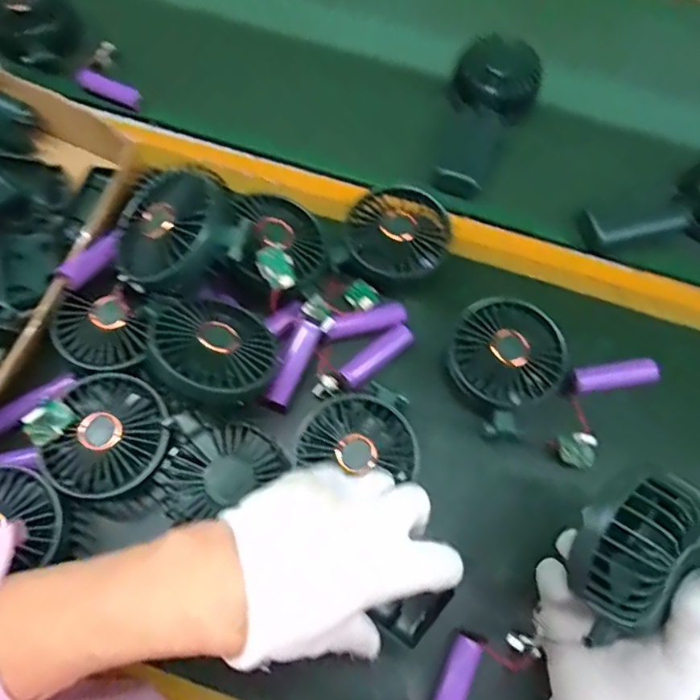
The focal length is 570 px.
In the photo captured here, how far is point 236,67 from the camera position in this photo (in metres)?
0.596

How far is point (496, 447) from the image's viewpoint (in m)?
0.445

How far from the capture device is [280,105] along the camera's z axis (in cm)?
62.1

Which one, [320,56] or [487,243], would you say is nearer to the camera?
[487,243]

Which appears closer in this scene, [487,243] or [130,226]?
[130,226]

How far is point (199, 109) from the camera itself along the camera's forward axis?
0.615 meters

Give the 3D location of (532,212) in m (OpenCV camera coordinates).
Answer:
(0.174, -0.132, 0.542)

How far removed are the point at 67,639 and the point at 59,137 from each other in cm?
43.6

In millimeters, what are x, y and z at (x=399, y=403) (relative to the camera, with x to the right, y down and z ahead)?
(38, 41, 431)

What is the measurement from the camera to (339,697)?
0.368 meters

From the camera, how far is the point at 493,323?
1.432ft

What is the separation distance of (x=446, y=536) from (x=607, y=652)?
129 mm

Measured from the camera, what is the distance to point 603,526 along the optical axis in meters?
0.297

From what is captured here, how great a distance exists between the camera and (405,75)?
1.982ft

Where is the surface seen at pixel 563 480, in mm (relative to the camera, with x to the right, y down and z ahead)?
(160, 98, 424)

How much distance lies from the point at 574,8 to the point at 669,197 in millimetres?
293

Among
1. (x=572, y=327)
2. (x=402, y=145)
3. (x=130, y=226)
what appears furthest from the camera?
(x=402, y=145)

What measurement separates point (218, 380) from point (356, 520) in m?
0.140

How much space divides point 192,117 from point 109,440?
393mm

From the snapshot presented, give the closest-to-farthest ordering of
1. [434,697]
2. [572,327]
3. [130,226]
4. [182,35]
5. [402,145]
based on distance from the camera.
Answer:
[434,697] → [130,226] → [572,327] → [182,35] → [402,145]

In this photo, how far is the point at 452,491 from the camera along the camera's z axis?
1.440ft

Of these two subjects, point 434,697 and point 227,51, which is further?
point 227,51

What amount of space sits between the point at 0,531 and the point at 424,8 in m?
0.743
